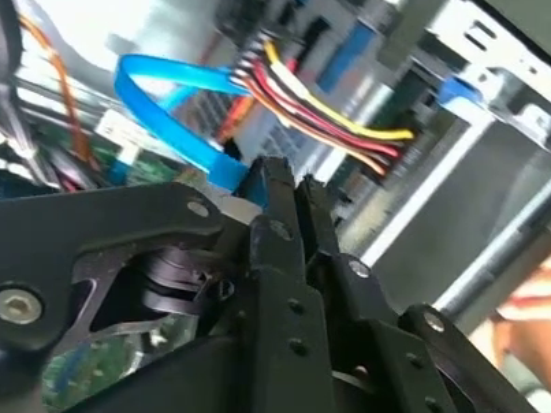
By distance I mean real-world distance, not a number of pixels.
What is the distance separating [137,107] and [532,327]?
72.4cm

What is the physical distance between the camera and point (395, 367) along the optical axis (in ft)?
0.288

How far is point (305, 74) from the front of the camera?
0.733 ft

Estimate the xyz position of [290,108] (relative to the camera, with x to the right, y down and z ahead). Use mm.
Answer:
(5, -31, 175)

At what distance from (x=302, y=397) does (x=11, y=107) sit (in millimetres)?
181

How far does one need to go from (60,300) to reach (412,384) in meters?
0.054

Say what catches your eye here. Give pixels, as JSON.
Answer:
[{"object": "flat bright blue ribbon cable", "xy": [172, 104]}]

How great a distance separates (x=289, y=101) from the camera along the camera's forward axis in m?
0.174

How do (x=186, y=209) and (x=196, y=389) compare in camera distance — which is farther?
(x=186, y=209)

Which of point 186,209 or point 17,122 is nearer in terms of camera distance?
point 186,209

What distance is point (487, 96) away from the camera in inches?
7.22

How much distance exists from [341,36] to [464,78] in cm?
5.6

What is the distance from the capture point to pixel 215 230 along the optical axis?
0.108 meters

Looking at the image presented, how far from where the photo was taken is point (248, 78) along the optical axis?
179mm

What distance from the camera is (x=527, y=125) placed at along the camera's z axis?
0.655 ft

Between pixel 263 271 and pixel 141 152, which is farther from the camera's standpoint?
pixel 141 152

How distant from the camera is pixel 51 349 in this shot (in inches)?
2.63

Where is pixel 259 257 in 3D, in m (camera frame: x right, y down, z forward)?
(-0.003, 0.010, 0.105)
